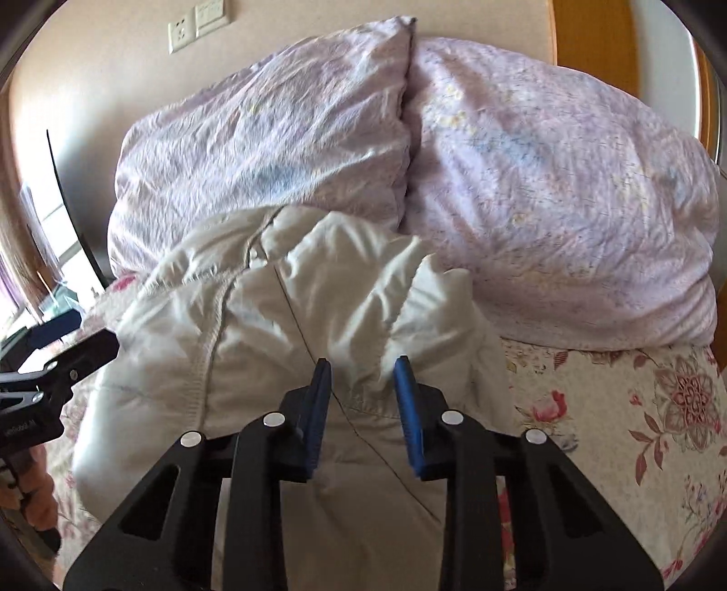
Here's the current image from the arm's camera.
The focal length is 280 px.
> I'd like the distance from the camera to the point at (197, 338).
A) 5 in B) 3 in C) 9 in D) 16 in
A)
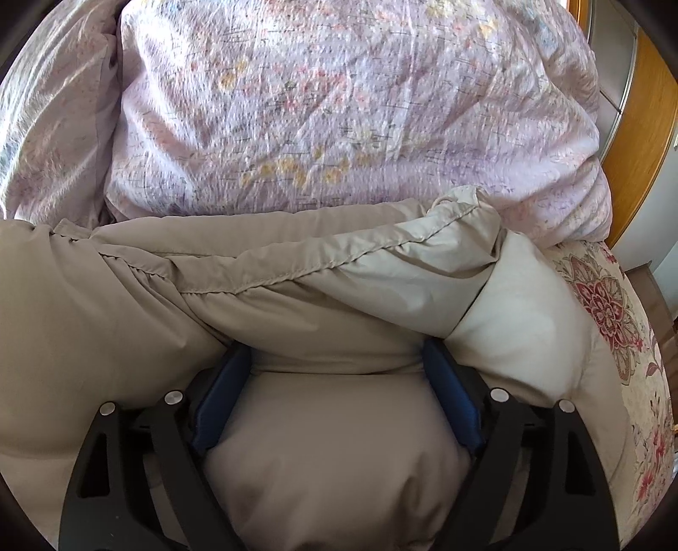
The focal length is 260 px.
> I'd like the distance from the camera to the point at (485, 121).
A) 5 in B) 3 in
A)
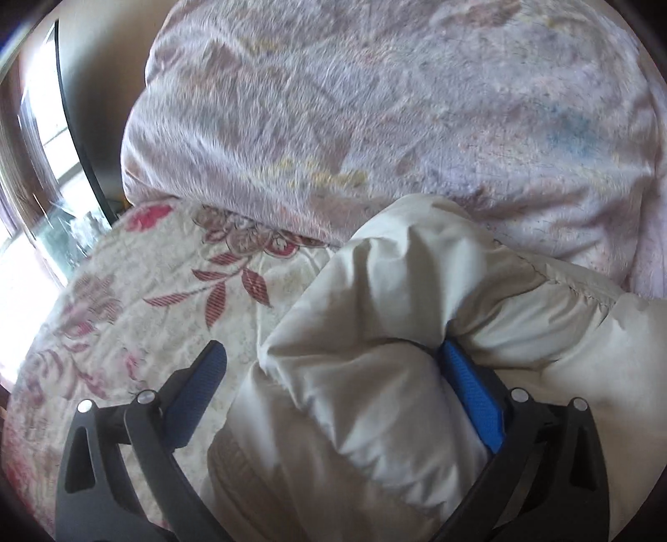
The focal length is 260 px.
> I'd like the distance from the camera to the point at (290, 124).
A) 13 in B) 6 in C) 56 in D) 27 in
B)
